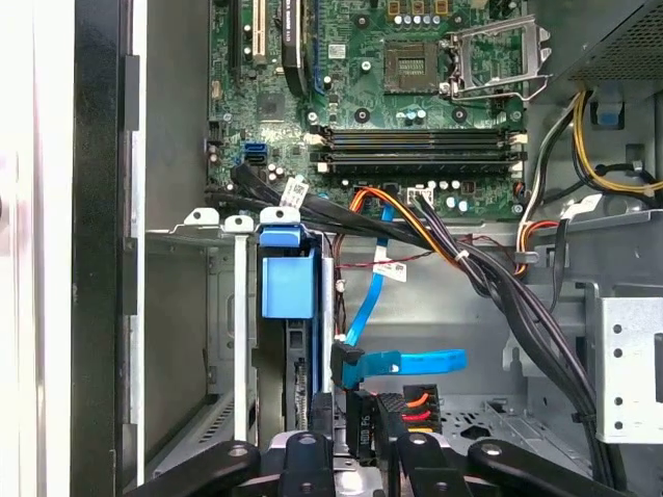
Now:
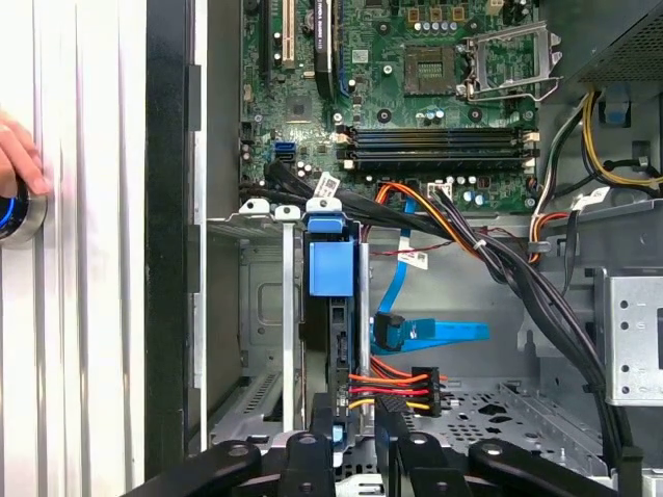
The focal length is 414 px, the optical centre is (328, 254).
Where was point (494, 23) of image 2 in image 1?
[479, 17]
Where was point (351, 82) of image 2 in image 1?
[327, 79]
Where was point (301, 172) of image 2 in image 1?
[273, 175]
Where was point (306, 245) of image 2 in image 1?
[259, 261]
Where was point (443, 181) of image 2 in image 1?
[424, 186]
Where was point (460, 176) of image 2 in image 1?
[443, 180]
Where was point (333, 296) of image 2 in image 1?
[289, 318]
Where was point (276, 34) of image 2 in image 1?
[247, 27]
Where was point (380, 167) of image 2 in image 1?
[357, 171]
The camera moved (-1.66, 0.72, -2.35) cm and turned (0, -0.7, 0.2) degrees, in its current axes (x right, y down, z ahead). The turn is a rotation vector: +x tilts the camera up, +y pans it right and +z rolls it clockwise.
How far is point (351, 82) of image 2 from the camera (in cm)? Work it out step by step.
In image 1: (327, 79)
Lens distortion: small
With the camera's turn undone = (327, 79) rotated by (0, 0.7, -0.2) degrees = (331, 79)
Parallax in x = 331 - 351 = -20 px
Pixels from centre = 331 - 328 = 3 px
Depth = (focal length × move right - pixels from centre × move ahead) / parallax = (414 × (-1.66) - 3 × (-2.35)) / (-20) = (-687.24 - (-7.05)) / (-20) = -680.19 / (-20) = 34.0 cm
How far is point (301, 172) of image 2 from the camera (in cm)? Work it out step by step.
In image 1: (273, 175)
Lens distortion: small
With the camera's turn undone = (273, 175) rotated by (0, 0.7, -0.2) degrees = (278, 175)
Parallax in x = 278 - 301 = -23 px
Pixels from centre = 278 - 328 = -50 px
Depth = (focal length × move right - pixels from centre × move ahead) / parallax = (414 × (-1.66) - (-50) × (-2.35)) / (-23) = (-687.24 - 117.5) / (-23) = -804.74 / (-23) = 35.0 cm
